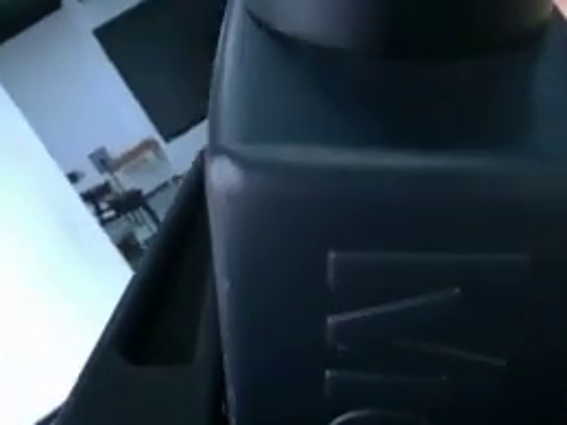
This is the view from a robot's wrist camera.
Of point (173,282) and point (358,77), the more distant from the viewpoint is point (173,282).
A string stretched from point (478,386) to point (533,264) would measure 1.6 cm.
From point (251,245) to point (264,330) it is 1.0 cm.
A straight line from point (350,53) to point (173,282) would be 3.9 cm long.
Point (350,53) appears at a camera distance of 6.9 cm.
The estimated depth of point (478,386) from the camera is 7.2 cm.
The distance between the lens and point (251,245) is 6.4 cm.
